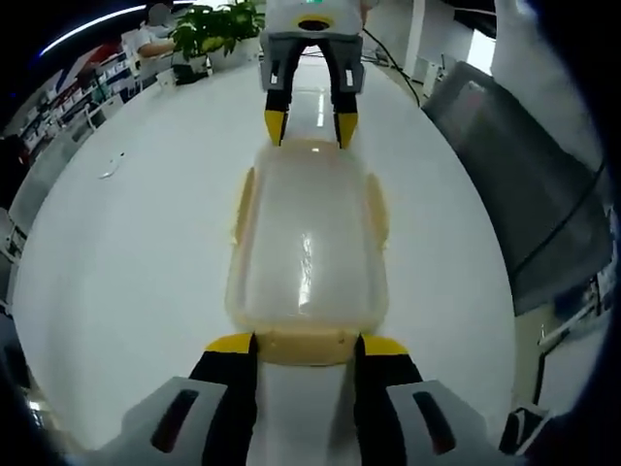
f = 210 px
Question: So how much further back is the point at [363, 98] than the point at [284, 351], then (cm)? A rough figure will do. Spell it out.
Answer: twenty-one centimetres

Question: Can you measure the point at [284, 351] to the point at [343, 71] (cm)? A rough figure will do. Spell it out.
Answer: twenty-three centimetres

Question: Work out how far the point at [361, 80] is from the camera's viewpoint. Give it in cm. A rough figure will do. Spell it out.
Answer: fifteen centimetres

